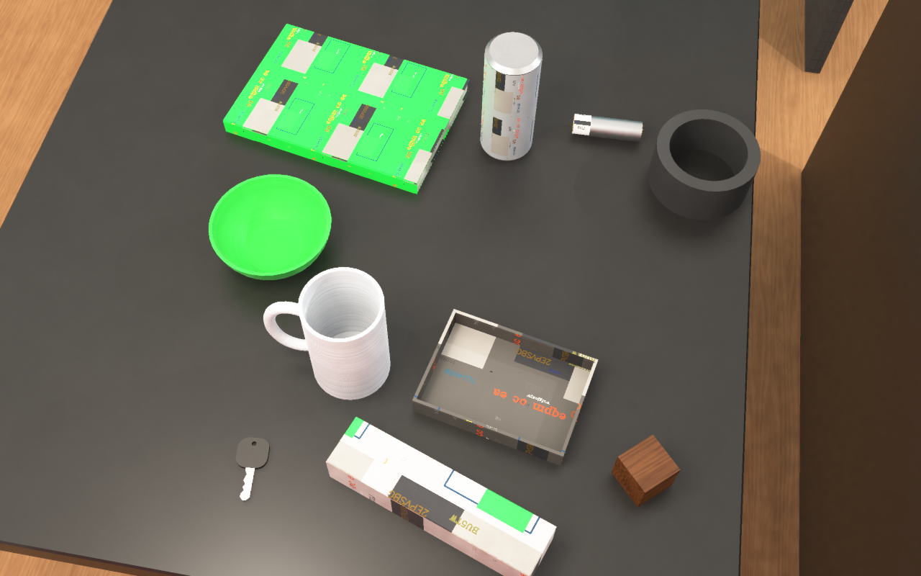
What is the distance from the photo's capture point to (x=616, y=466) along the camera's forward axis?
0.84 m

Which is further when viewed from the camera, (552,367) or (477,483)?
(552,367)

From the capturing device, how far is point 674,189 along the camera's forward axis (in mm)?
971

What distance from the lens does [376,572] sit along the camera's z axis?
813mm

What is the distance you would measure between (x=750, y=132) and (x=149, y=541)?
0.67m

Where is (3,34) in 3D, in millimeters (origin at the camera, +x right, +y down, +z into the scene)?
(-944, -525, 2087)

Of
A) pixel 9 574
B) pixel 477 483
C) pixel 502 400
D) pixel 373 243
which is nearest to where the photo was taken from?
pixel 477 483

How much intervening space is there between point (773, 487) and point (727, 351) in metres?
0.79

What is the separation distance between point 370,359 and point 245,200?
232 millimetres

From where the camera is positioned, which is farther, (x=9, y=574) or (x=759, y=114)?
(x=759, y=114)

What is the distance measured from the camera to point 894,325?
1311mm

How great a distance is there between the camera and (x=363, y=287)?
0.84 meters

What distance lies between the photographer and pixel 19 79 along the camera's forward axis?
2.03 metres

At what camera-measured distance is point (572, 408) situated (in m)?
0.89

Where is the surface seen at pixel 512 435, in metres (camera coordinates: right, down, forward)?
(0.044, 0.125, 0.851)

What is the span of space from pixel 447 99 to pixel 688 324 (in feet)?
1.11

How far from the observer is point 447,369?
0.90 meters
